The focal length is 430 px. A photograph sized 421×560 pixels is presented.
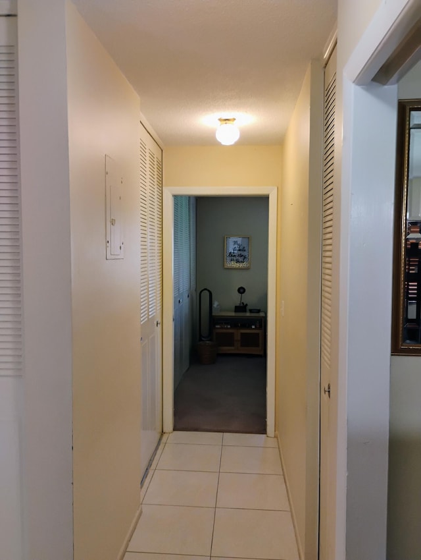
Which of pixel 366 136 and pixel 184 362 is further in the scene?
pixel 184 362

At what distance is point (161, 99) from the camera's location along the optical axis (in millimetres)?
2455

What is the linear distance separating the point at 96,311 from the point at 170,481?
1.69m

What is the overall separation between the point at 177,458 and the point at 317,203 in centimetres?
221

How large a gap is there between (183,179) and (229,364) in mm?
2979

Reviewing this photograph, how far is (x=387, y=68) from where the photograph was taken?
3.45ft

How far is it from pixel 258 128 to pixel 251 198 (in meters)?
3.48

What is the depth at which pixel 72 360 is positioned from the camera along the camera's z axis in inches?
59.1

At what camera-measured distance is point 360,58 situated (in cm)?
106

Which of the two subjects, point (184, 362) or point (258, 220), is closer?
point (184, 362)

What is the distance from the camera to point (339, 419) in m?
1.24

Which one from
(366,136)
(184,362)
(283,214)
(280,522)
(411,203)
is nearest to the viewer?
(366,136)

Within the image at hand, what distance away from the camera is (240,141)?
3.39 m

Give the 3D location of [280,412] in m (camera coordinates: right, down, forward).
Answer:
(0.57, 1.08, 3.48)

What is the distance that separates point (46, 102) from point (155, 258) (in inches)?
78.9

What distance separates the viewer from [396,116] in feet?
3.66

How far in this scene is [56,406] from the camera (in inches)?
59.3

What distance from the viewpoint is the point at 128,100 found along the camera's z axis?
221cm

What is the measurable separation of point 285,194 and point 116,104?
5.05 ft

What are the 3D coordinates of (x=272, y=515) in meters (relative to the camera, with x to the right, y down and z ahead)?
(0.37, 1.39, 2.52)

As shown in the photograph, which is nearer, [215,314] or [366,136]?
[366,136]

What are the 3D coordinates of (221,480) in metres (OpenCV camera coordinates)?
(0.07, 1.36, 2.91)

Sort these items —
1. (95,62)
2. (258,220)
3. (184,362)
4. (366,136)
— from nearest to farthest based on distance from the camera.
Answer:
(366,136) → (95,62) → (184,362) → (258,220)
